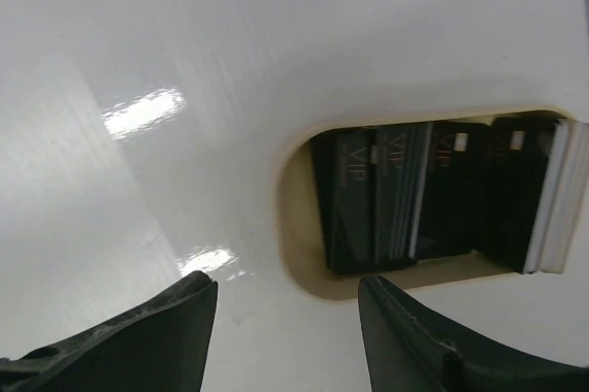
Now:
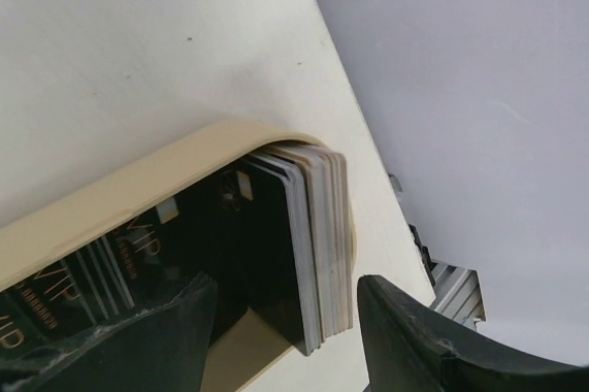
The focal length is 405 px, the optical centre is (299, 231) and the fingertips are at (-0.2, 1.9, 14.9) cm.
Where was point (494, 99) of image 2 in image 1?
out of view
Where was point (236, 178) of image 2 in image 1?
[510, 138]
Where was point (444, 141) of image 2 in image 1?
out of view
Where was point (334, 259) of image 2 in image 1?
[567, 210]
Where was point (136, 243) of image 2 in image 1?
[439, 152]
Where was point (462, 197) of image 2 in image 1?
out of view
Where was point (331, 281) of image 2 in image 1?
[559, 225]
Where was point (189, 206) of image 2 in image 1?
[471, 150]
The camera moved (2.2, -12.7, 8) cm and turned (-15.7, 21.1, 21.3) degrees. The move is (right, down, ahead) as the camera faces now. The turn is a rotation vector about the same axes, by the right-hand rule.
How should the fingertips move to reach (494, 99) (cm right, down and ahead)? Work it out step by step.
Match in image 1: out of view, so can't triangulate
Depth by eye ≈ 23.0 cm
Right of the camera = (x − centre x) × depth ÷ focal length = (494 − 299) × 23.0 ÷ 405 = 11.1 cm
Down from the camera = (y − centre y) × depth ÷ focal length = (99 − 231) × 23.0 ÷ 405 = -7.5 cm
Offset = (right, down, depth) − fingertips = (11.1, -7.5, 23.0) − (-0.2, 1.9, 14.9) = (11.3, -9.4, 8.1) cm
Between the fingers? no
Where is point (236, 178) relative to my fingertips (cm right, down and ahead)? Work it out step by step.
Match in image 1: (510, 138)
Lens distortion: small
Without the rotation = (510, 138) rotated by (15.7, -21.1, -21.3) degrees = (293, -20)
Parallax in y = -20 − 178 = -198 px
Pixels from centre = -20 − 231 = -251 px
Depth = (focal length × move down − pixels from centre × move ahead) ÷ parallax = (405 × (-12.7) − (-251) × 8) ÷ (-198) = (-5143.5 − (-2008)) ÷ (-198) = -3135.5 ÷ (-198) = 15.8 cm
Right of the camera = (x − centre x) × depth ÷ focal length = (236 − 299) × 15.8 ÷ 405 = -2.5 cm
Down from the camera = (y − centre y) × depth ÷ focal length = (178 − 231) × 15.8 ÷ 405 = -2.1 cm
Offset = (right, down, depth) − fingertips = (-2.5, -2.1, 15.8) − (-0.2, 1.9, 14.9) = (-2.3, -4.0, 0.9) cm
Between the fingers? no
